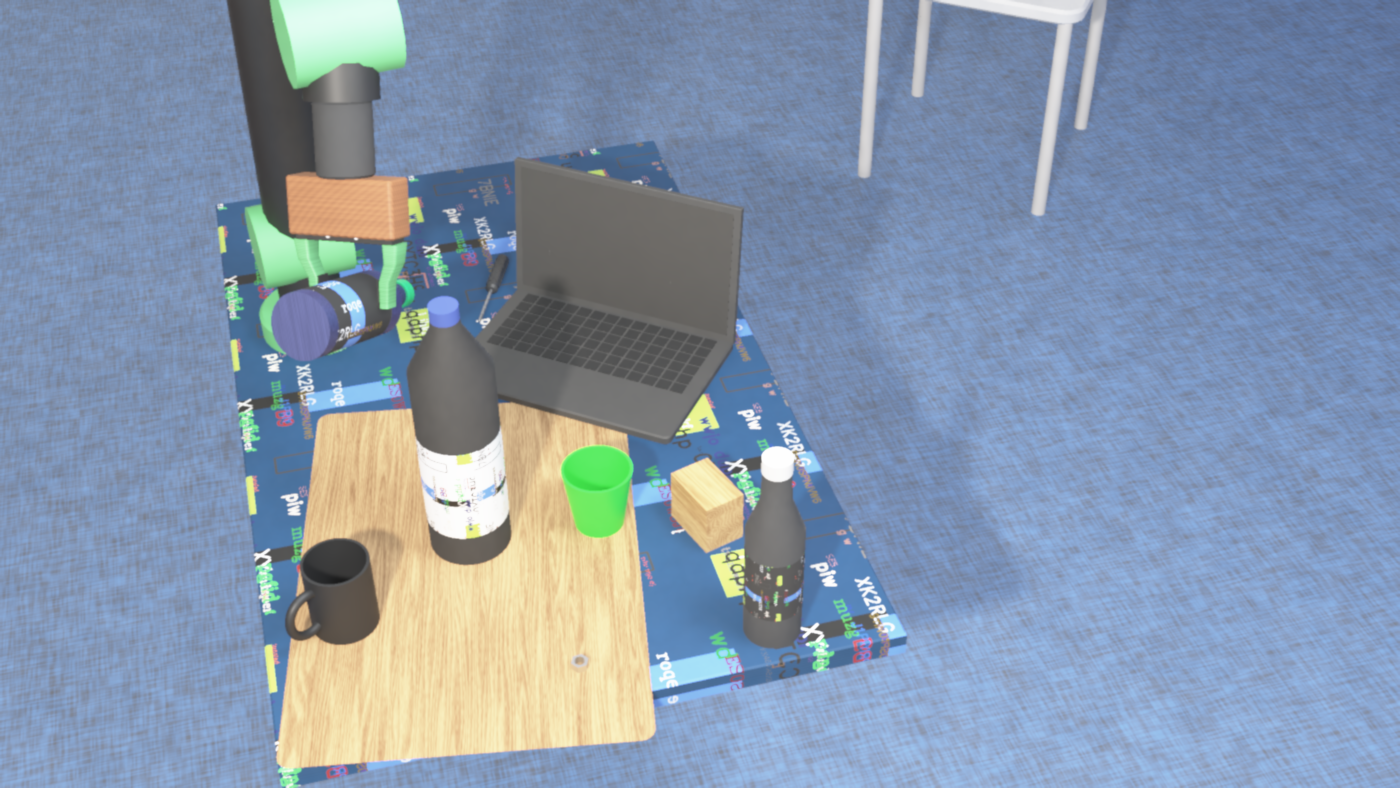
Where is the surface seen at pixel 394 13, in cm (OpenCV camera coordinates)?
(-29.8, -37.1, 164.6)

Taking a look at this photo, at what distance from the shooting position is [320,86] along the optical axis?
1.657 m

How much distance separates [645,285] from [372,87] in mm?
521

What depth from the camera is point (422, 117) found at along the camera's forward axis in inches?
150.08

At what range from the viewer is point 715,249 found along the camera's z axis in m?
2.028

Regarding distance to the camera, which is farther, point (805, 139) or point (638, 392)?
point (805, 139)

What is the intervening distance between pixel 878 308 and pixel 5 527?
63.11 inches

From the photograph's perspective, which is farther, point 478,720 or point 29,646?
point 29,646

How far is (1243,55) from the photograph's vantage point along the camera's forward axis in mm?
4030

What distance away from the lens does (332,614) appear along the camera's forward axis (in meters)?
1.686

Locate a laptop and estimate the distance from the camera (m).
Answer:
(615,300), 2.124 m

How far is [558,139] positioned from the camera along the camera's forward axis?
3735mm

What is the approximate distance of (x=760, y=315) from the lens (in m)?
3.223

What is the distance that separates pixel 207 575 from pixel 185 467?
0.908 feet

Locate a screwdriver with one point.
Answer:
(495, 279)

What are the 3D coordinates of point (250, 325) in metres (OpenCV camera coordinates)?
(-0.570, -0.087, 2.137)

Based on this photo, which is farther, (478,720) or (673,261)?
(673,261)

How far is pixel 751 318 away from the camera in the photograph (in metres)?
3.215

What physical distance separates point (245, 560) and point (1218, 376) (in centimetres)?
174.0
